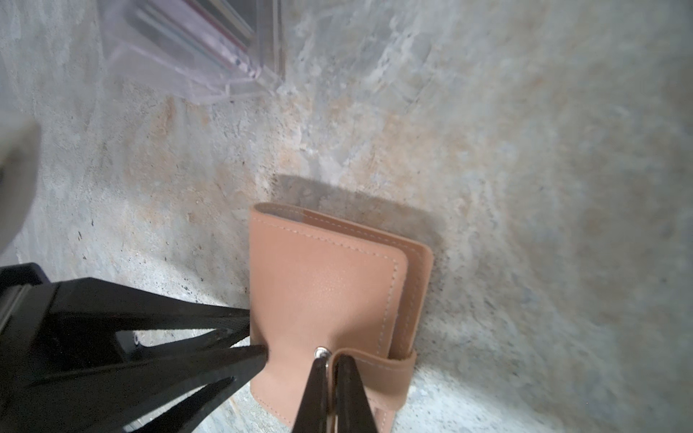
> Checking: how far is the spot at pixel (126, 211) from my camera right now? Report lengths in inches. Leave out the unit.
8.1
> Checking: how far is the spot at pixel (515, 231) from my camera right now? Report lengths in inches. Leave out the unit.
3.0
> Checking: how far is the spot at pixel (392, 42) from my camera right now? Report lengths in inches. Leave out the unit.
3.3
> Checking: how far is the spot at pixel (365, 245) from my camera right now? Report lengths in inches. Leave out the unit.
3.3
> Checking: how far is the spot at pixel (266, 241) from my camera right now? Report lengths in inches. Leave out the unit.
4.2
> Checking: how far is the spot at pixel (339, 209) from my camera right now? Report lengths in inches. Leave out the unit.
4.2
